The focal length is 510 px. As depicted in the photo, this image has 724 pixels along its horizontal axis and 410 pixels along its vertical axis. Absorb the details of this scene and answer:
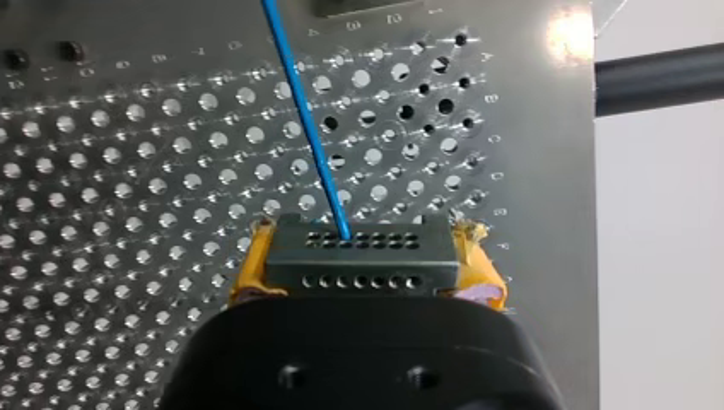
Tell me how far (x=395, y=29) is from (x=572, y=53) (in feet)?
0.303

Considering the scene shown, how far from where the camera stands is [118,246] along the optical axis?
0.989ft

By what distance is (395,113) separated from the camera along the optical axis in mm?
282

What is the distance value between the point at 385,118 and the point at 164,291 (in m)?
0.166

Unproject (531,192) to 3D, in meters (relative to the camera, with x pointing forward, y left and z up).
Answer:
(0.292, -0.095, 0.015)

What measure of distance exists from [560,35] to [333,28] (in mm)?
116

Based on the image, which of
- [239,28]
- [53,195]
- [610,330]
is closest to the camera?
[239,28]

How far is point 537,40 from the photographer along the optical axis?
266 mm

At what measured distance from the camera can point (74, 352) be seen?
0.323 metres

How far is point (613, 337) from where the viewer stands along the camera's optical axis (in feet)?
1.100

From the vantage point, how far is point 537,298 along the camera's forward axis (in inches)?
12.29

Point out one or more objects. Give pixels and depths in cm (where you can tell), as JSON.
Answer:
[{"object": "blue cable", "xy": [309, 128]}, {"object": "black connector", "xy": [359, 245], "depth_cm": 11.8}]

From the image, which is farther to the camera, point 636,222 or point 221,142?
point 636,222

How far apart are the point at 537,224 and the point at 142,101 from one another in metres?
0.228

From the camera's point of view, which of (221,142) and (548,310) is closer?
(221,142)

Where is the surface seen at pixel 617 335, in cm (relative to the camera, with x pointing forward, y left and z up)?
(33.5, -16.4, -7.5)

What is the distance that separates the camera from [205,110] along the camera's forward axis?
273mm

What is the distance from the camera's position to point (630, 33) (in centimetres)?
28.4
